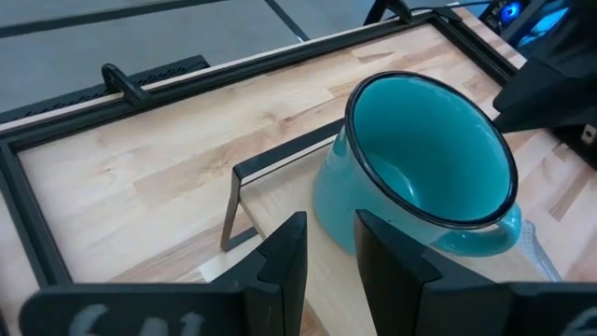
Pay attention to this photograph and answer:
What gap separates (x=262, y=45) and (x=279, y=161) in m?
1.807

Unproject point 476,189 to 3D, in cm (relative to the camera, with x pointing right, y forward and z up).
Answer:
(11.2, 19.2, -1.2)

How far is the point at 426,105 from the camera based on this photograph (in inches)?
8.17

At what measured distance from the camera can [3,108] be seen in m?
1.225

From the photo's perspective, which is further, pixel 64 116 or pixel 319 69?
pixel 319 69

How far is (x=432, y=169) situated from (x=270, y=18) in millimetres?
2071

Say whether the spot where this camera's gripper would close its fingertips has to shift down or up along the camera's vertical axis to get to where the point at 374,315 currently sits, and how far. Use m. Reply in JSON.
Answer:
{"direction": "down", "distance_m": 0.022}

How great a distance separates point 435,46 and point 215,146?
580 millimetres

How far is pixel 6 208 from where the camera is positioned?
0.307m

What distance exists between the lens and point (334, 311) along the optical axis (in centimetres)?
20.7

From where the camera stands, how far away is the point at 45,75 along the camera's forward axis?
1354 mm

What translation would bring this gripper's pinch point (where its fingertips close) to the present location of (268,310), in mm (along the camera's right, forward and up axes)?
(-15, -65, -2)

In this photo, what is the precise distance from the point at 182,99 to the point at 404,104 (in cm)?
34.4

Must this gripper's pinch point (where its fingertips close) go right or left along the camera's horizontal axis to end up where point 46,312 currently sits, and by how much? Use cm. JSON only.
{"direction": "left", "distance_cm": 4.1}

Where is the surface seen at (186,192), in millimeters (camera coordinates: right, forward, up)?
(-143, 375, -27)

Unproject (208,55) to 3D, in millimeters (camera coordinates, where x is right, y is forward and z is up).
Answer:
(-519, 1679, 644)

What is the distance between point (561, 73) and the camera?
179 mm

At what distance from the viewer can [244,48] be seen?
5.867 ft

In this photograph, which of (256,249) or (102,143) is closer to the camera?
(256,249)

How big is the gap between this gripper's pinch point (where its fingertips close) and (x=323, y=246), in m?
0.125

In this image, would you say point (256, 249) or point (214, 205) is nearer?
point (256, 249)

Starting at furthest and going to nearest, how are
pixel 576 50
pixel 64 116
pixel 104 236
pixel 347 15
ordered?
pixel 347 15
pixel 64 116
pixel 104 236
pixel 576 50

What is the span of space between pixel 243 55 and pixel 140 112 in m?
1.470

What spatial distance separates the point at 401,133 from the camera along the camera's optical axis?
221 mm

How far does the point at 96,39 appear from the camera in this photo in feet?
5.017

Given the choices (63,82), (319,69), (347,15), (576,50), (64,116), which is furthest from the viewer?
(347,15)

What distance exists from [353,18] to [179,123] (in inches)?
86.98
